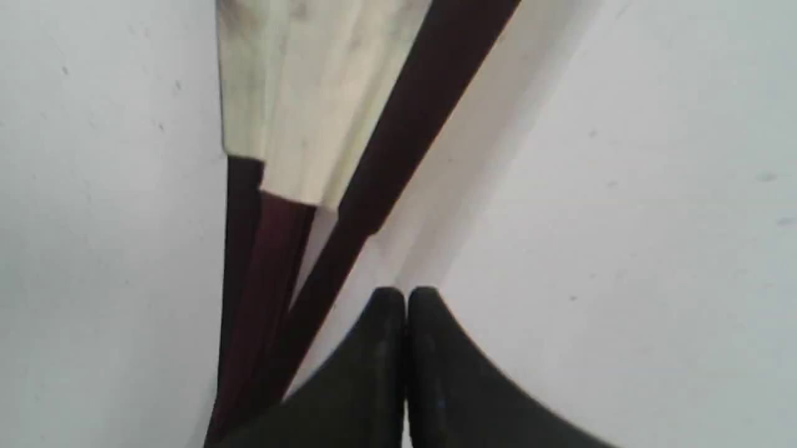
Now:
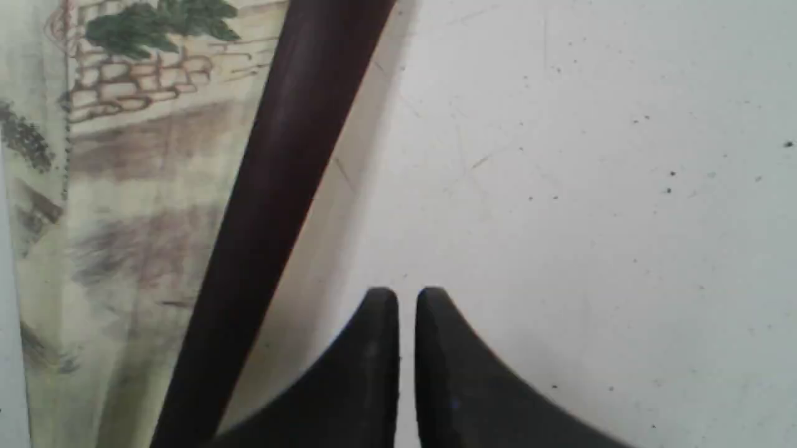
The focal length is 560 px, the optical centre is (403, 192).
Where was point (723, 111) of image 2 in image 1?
out of view
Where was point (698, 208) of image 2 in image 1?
out of view
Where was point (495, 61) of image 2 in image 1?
out of view
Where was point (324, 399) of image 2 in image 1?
on the gripper
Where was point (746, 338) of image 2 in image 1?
out of view
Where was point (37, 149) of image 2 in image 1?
out of view
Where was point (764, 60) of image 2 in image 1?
out of view
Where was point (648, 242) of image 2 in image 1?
out of view
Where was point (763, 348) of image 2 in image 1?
out of view
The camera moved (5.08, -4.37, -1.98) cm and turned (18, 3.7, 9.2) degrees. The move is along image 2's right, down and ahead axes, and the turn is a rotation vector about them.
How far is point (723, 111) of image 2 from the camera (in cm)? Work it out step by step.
Same point in image 1: out of view, so can't triangulate
Depth ≈ 12.8 cm
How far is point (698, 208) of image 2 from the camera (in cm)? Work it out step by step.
Same point in image 1: out of view, so can't triangulate
Depth ≈ 13.0 cm
